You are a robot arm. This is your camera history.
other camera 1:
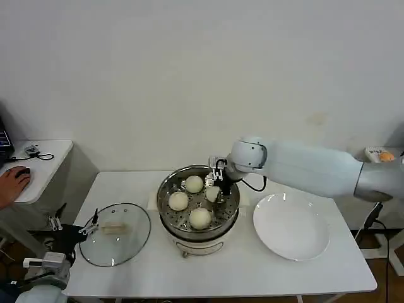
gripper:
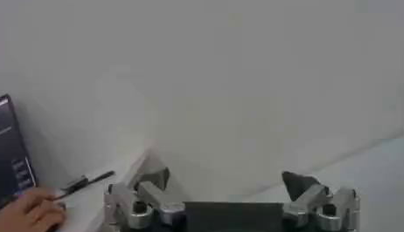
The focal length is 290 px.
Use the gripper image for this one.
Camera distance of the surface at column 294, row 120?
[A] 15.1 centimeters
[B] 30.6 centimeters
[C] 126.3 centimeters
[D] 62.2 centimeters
[D]
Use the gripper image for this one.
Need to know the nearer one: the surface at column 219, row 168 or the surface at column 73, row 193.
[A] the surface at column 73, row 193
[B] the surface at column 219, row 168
[A]
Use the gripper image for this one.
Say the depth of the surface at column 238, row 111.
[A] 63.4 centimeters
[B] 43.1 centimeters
[A]
